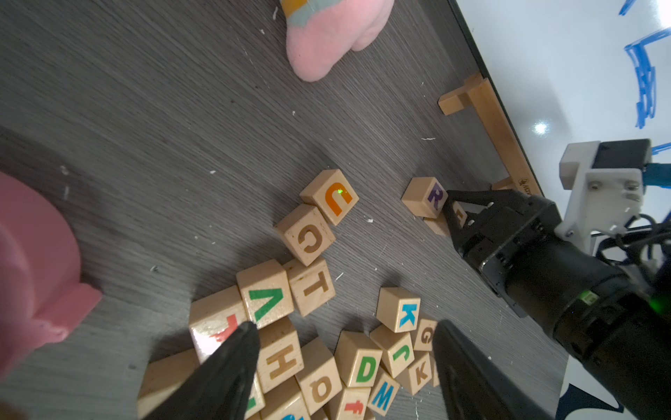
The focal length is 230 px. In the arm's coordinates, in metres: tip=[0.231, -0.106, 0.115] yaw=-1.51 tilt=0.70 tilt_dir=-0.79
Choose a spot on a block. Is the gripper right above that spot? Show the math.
Block: pixel (311, 285)
Spot straight below the gripper: (282, 281)
Gap right in the picture ≈ 0.021 m
Gap up in the picture ≈ -0.006 m
Picture right, in the arm's axes = (cos(yaw), sin(yaw)) = (cos(-1.51), sin(-1.51)) = (0.061, -0.998)
Picture up, in the arm's axes = (-sin(yaw), cos(yaw)) = (0.998, 0.061)
Move = gap right · picture right + gap up · picture up = 0.021 · (0.061, -0.998) + (-0.006) · (0.998, 0.061) = (-0.005, -0.021) m
Target = tip + move = (0.231, -0.106) + (-0.005, -0.021) = (0.226, -0.127) m
Distance to move = √((-0.005)² + (-0.021)²) = 0.022 m
Lined up (within 0.02 m)? 0.022 ≥ 0.02, so no
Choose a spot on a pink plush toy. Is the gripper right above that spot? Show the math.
Pink plush toy: pixel (329, 27)
Spot straight below the gripper: (282, 281)
Gap right in the picture ≈ 0.021 m
Gap up in the picture ≈ 0.147 m
Picture right, in the arm's axes = (cos(yaw), sin(yaw)) = (cos(-1.51), sin(-1.51)) = (0.061, -0.998)
Picture up, in the arm's axes = (-sin(yaw), cos(yaw)) = (0.998, 0.061)
Move = gap right · picture right + gap up · picture up = 0.021 · (0.061, -0.998) + 0.147 · (0.998, 0.061) = (0.148, -0.012) m
Target = tip + move = (0.231, -0.106) + (0.148, -0.012) = (0.379, -0.118) m
Distance to move = √(0.148² + (-0.012)²) = 0.148 m
Lined up (within 0.02 m)? 0.148 ≥ 0.02, so no
